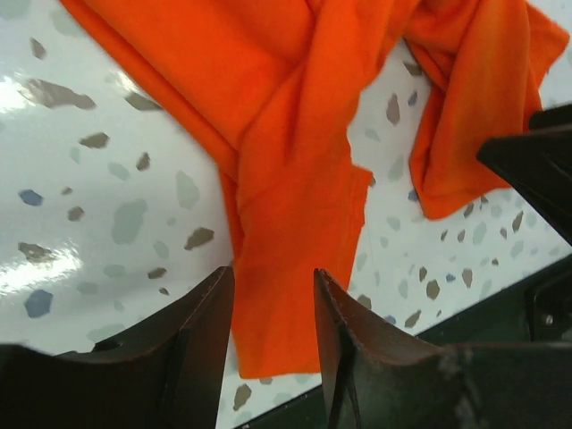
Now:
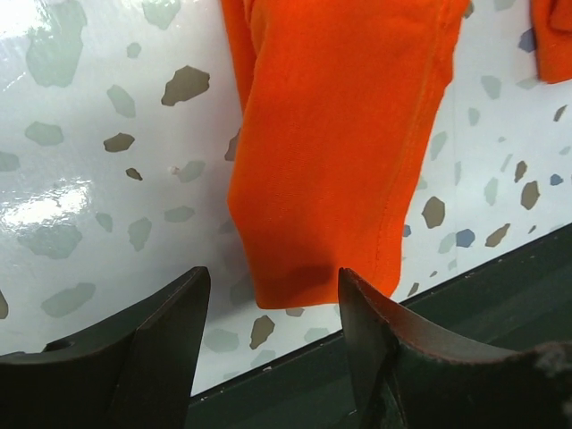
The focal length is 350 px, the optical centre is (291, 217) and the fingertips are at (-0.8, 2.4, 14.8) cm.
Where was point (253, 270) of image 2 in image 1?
[238, 350]
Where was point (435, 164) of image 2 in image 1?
[361, 274]
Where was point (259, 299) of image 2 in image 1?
[241, 372]
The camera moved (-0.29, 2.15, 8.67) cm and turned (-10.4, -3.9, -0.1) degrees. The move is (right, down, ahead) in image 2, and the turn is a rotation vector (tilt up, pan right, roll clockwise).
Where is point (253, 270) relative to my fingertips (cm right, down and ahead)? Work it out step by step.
In image 1: (238, 350)
Lens distortion: small, but the point shifts too little to triangulate reliably
Depth by eye ≈ 14.4 cm
Right of the camera = (x - centre x) × depth / focal length = (253 - 291) × 14.4 / 350 = -1.6 cm
Down from the camera = (y - centre y) × depth / focal length = (270 - 217) × 14.4 / 350 = 2.2 cm
From the fingertips = (right, down, depth) - fingertips = (-1.6, 2.2, 14.4) - (-0.8, 2.4, 14.8) = (-0.8, -0.2, -0.4) cm
Between the fingers? yes
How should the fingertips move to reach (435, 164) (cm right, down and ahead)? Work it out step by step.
In image 1: (361, 274)
Lens distortion: small
Corrected for the turn = (361, 274) rotated by (10.4, 3.9, 0.1) degrees = (385, 210)
Parallax in x = 385 - 435 = -50 px
Pixels from centre = 385 - 291 = 94 px
Depth = (focal length × move right - pixels from centre × move ahead) / parallax = (350 × (-0.29) - 94 × 8.67) / (-50) = (-101.5 - 814.98) / (-50) = -916.48 / (-50) = 18.3 cm
Right of the camera = (x - centre x) × depth / focal length = (435 - 291) × 18.3 / 350 = 7.5 cm
Down from the camera = (y - centre y) × depth / focal length = (164 - 217) × 18.3 / 350 = -2.8 cm
From the fingertips = (right, down, depth) - fingertips = (7.5, -2.8, 18.3) - (-0.8, 2.4, 14.8) = (8.3, -5.2, 3.5) cm
Between the fingers? no
